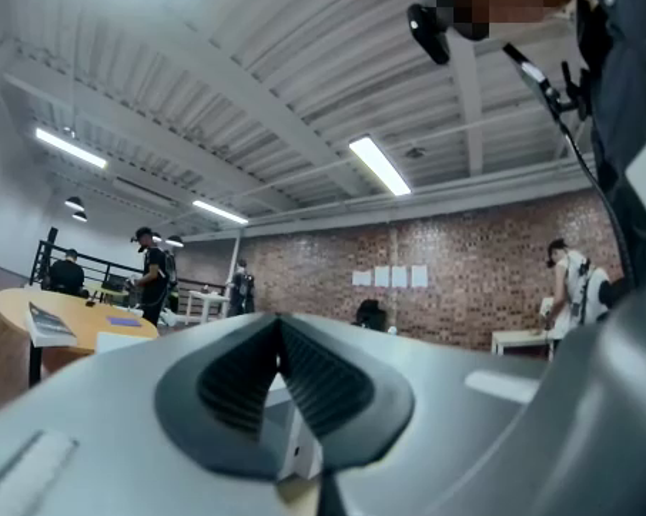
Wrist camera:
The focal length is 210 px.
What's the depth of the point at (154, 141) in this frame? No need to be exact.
6 feet.
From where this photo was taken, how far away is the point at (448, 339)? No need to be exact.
9 feet.
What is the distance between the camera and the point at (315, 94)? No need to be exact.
5 feet.
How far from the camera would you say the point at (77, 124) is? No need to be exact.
5 feet.
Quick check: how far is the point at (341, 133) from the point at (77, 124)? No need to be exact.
13 feet.
